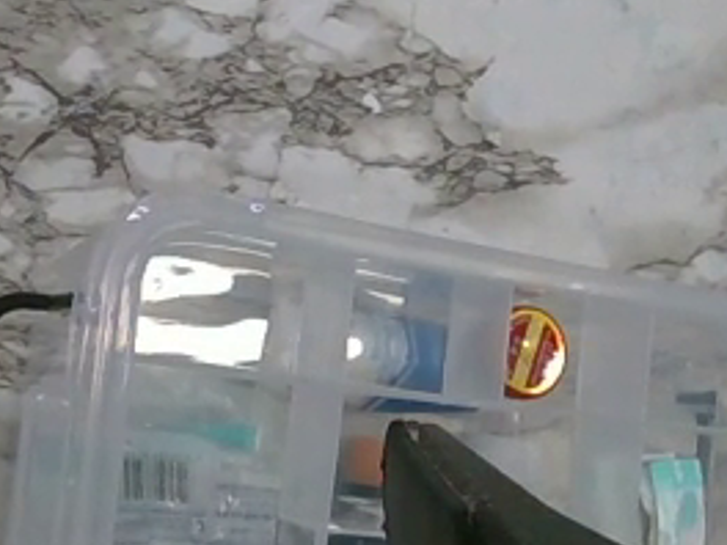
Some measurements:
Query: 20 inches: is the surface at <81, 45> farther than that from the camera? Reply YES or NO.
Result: NO
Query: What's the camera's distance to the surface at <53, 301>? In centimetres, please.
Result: 34.7 centimetres, roughly.
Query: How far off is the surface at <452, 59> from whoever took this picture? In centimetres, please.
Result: Approximately 43.5 centimetres.
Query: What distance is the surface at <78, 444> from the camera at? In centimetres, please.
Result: It's about 23.8 centimetres away.
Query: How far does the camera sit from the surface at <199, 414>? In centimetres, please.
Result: Maybe 33.1 centimetres.
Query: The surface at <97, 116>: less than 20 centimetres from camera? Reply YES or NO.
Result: NO
